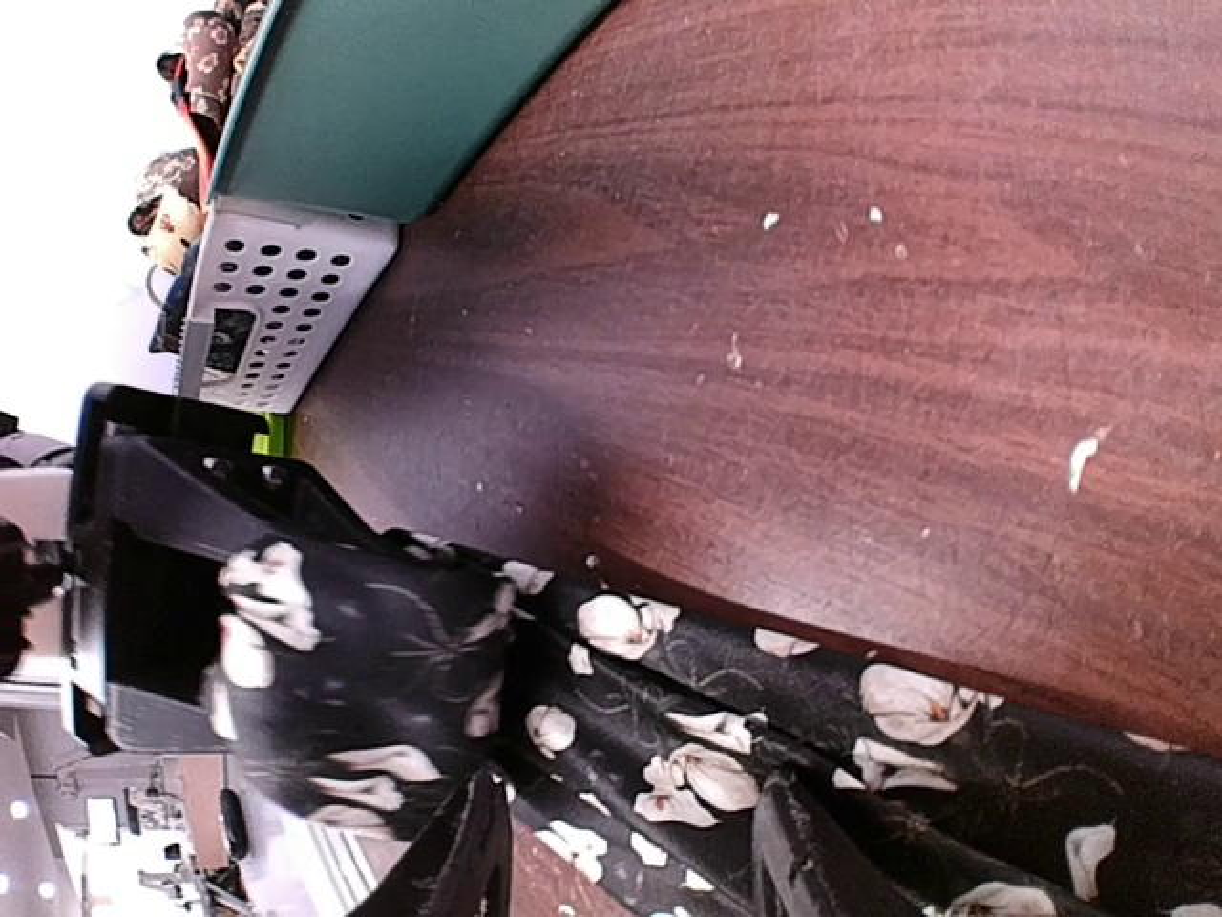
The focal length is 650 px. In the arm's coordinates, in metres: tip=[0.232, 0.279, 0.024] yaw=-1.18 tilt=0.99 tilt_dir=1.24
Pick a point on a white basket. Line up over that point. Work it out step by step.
White basket: at (294, 266)
Where the gripper would land: (697, 779)
Error right in the picture: about -0.181 m
Error up in the picture: about 0.158 m
Picture right, in the arm's axes = (cos(yaw), sin(yaw)) = (cos(-1.18), sin(-1.18)) = (0.381, -0.925)
Picture up, in the arm's axes = (-sin(yaw), cos(yaw)) = (0.925, 0.381)
Move = error right * picture right + error up * picture up = -0.181 * (0.381, -0.925) + 0.158 * (0.925, 0.381) = (0.077, 0.228) m
New position = tip + move = (0.232, 0.279) + (0.077, 0.228) = (0.309, 0.507) m
Distance to move = sqrt(0.077^2 + 0.228^2) = 0.241 m
Lined up before the move (within 0.02 m)? 0.241 >= 0.02, so no
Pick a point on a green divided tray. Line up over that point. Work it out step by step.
Green divided tray: at (371, 100)
Where the gripper would land: (697, 779)
Error right in the picture: about -0.078 m
Error up in the picture: about 0.168 m
Picture right, in the arm's axes = (cos(yaw), sin(yaw)) = (cos(-1.18), sin(-1.18)) = (0.381, -0.925)
Picture up, in the arm's axes = (-sin(yaw), cos(yaw)) = (0.925, 0.381)
Move = error right * picture right + error up * picture up = -0.078 * (0.381, -0.925) + 0.168 * (0.925, 0.381) = (0.126, 0.136) m
New position = tip + move = (0.232, 0.279) + (0.126, 0.136) = (0.358, 0.415) m
Distance to move = sqrt(0.126^2 + 0.136^2) = 0.185 m
Lined up before the move (within 0.02 m)? 0.185 >= 0.02, so no
